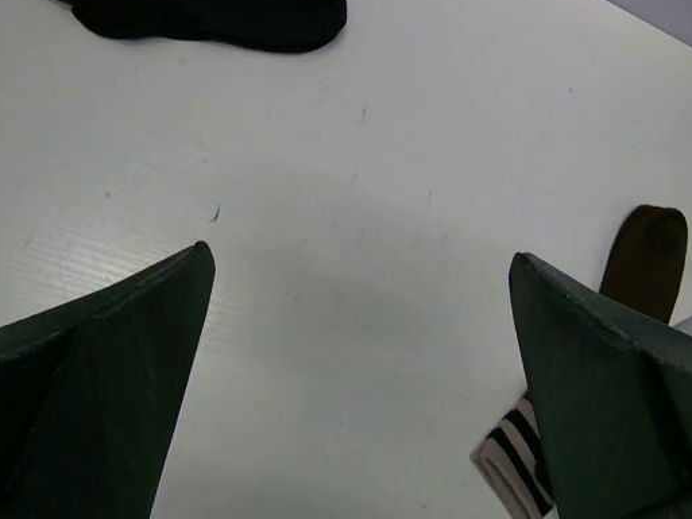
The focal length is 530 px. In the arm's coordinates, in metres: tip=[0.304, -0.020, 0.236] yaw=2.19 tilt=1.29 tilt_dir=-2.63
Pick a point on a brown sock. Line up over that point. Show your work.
Brown sock: pixel (642, 277)
Where the gripper would land: (246, 345)
Offset right in the image ≈ 0.339 m
Offset up in the image ≈ 0.078 m
Image right, in the arm's axes = (cos(yaw), sin(yaw)) = (cos(2.19), sin(2.19)) = (-0.580, 0.814)
Image up, in the arm's axes = (-sin(yaw), cos(yaw)) = (-0.814, -0.580)
Move = offset right × image right + offset up × image up = 0.339 × (-0.580, 0.814) + 0.078 × (-0.814, -0.580) = (-0.260, 0.231) m
Target = tip + move = (0.304, -0.020) + (-0.260, 0.231) = (0.044, 0.211) m
Length of the move = √((-0.260)² + 0.231²) = 0.348 m
Lined up to begin with (within 0.02 m)? 0.348 ≥ 0.02, so no
